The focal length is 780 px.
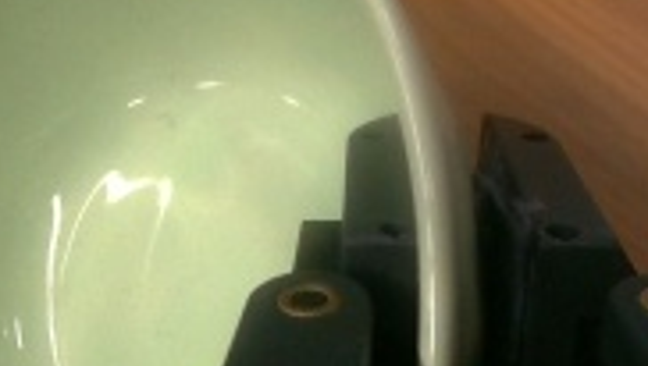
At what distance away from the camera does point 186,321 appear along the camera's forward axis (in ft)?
0.550

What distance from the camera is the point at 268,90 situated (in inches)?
6.61

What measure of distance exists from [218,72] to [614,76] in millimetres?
84

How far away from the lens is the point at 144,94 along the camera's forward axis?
7.08 inches

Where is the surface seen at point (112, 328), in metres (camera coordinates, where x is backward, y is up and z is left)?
(-0.175, -0.032, 0.046)

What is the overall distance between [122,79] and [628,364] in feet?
0.461

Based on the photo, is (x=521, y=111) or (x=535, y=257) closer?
(x=535, y=257)

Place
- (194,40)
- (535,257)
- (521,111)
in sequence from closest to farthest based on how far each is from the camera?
(535,257) → (521,111) → (194,40)

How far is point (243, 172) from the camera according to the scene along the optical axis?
169 mm

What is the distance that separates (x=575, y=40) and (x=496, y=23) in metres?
0.016

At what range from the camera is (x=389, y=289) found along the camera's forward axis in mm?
79

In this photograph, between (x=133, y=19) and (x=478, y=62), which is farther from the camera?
(x=133, y=19)

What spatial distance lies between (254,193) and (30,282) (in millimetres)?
59

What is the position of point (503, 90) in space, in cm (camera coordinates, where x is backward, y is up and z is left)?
(-14.5, 1.8, -3.4)

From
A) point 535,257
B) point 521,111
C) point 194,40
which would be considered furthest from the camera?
point 194,40

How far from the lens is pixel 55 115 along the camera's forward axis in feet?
0.599

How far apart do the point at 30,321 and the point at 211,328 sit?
1.85 inches

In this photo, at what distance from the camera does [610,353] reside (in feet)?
0.225

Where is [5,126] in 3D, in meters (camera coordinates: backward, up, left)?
(-0.181, 0.013, 0.073)

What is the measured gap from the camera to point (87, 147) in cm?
18.4

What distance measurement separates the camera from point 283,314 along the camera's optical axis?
0.073 metres

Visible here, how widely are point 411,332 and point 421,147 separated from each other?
0.019 metres
